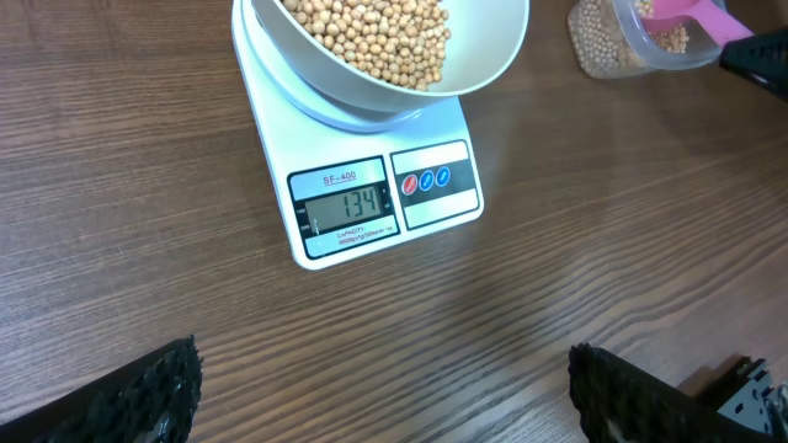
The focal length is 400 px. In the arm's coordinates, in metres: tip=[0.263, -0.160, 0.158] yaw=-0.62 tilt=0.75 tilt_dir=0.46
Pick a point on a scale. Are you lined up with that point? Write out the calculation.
Scale: pixel (376, 174)
Spot straight below the gripper: (283, 322)
Offset right in the picture ≈ 0.052 m
Offset up in the picture ≈ 0.098 m
Picture right, in the arm's axes = (cos(yaw), sin(yaw)) = (cos(-0.62), sin(-0.62)) = (0.814, -0.581)
Picture up, in the arm's axes = (-sin(yaw), cos(yaw)) = (0.581, 0.814)
Move = offset right × picture right + offset up × picture up = 0.052 × (0.814, -0.581) + 0.098 × (0.581, 0.814) = (0.099, 0.050) m
Goal = tip + move = (0.263, -0.160) + (0.099, 0.050) = (0.362, -0.110) m
Length of the move = √(0.099² + 0.050²) = 0.111 m
Lined up (within 0.02 m)? 0.111 ≥ 0.02, so no
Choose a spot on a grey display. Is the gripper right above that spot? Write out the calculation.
Grey display: pixel (351, 207)
Spot straight below the gripper: (283, 322)
Offset right in the picture ≈ 0.036 m
Offset up in the picture ≈ 0.074 m
Picture right, in the arm's axes = (cos(yaw), sin(yaw)) = (cos(-0.62), sin(-0.62)) = (0.814, -0.581)
Picture up, in the arm's axes = (-sin(yaw), cos(yaw)) = (0.581, 0.814)
Move = offset right × picture right + offset up × picture up = 0.036 × (0.814, -0.581) + 0.074 × (0.581, 0.814) = (0.072, 0.039) m
Goal = tip + move = (0.263, -0.160) + (0.072, 0.039) = (0.335, -0.121) m
Length of the move = √(0.072² + 0.039²) = 0.082 m
Lined up (within 0.02 m)? 0.082 ≥ 0.02, so no
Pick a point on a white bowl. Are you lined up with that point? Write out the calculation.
White bowl: pixel (488, 22)
Spot straight below the gripper: (283, 322)
Offset right in the picture ≈ 0.107 m
Offset up in the picture ≈ 0.192 m
Picture right, in the arm's axes = (cos(yaw), sin(yaw)) = (cos(-0.62), sin(-0.62)) = (0.814, -0.581)
Picture up, in the arm's axes = (-sin(yaw), cos(yaw)) = (0.581, 0.814)
Move = offset right × picture right + offset up × picture up = 0.107 × (0.814, -0.581) + 0.192 × (0.581, 0.814) = (0.199, 0.094) m
Goal = tip + move = (0.263, -0.160) + (0.199, 0.094) = (0.462, -0.066) m
Length of the move = √(0.199² + 0.094²) = 0.220 m
Lined up (within 0.02 m)? 0.220 ≥ 0.02, so no
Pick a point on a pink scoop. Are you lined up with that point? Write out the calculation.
Pink scoop: pixel (723, 28)
Spot straight below the gripper: (283, 322)
Offset right in the picture ≈ 0.317 m
Offset up in the picture ≈ 0.232 m
Picture right, in the arm's axes = (cos(yaw), sin(yaw)) = (cos(-0.62), sin(-0.62)) = (0.814, -0.581)
Picture up, in the arm's axes = (-sin(yaw), cos(yaw)) = (0.581, 0.814)
Move = offset right × picture right + offset up × picture up = 0.317 × (0.814, -0.581) + 0.232 × (0.581, 0.814) = (0.393, 0.005) m
Goal = tip + move = (0.263, -0.160) + (0.393, 0.005) = (0.656, -0.155) m
Length of the move = √(0.393² + 0.005²) = 0.393 m
Lined up (within 0.02 m)? 0.393 ≥ 0.02, so no
